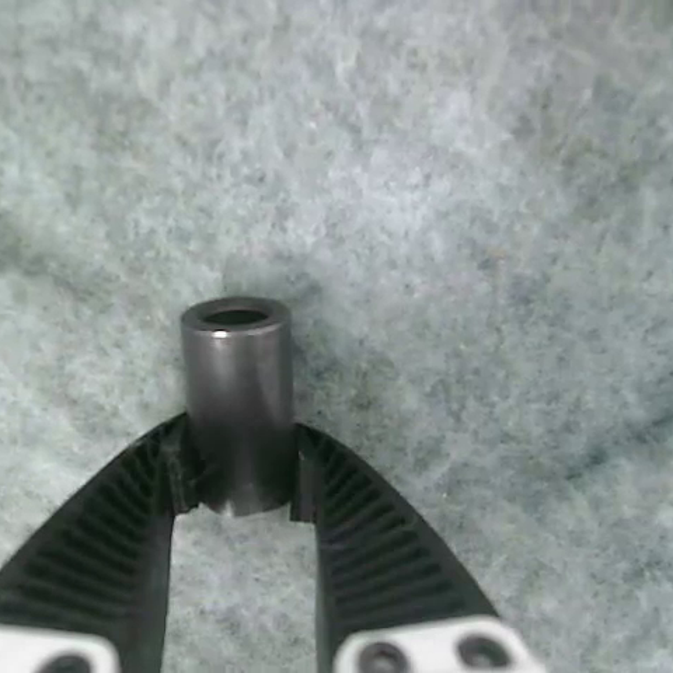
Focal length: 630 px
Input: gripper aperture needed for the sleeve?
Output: The span of the sleeve from edge to edge is 18 millimetres.
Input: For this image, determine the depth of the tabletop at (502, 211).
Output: Seen from the camera, the tabletop lies at a depth of 115 millimetres.
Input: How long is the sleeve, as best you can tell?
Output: The actual length of the sleeve is close to 39 millimetres.
